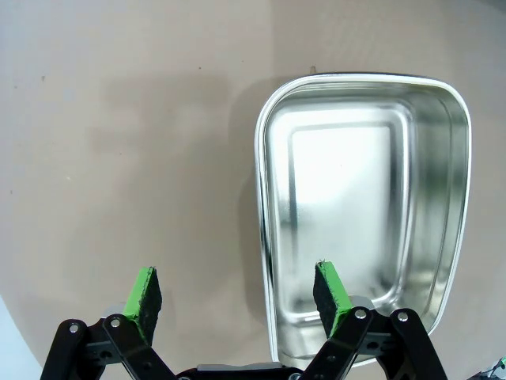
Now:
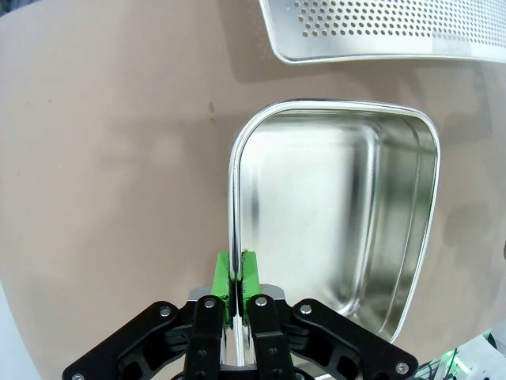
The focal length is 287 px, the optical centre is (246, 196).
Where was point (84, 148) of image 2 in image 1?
[108, 131]
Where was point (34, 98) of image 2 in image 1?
[23, 62]
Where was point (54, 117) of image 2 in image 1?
[54, 87]
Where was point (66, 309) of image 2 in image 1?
hidden
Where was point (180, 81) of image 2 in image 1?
[265, 18]
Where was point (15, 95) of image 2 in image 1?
out of view
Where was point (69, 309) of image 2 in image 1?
hidden
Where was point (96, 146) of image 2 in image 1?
[128, 126]
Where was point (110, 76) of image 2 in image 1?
[143, 13]
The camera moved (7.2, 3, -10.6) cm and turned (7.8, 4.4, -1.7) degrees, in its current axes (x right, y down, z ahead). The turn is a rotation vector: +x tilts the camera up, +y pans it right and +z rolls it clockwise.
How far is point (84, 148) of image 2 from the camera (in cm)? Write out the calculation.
Match in image 1: (108, 131)
Lens distortion: too large to triangulate
Depth ~ 27.6 cm
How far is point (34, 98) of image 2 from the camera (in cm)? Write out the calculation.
Match in image 1: (23, 62)
Lens distortion: too large to triangulate
Depth ~ 25.9 cm
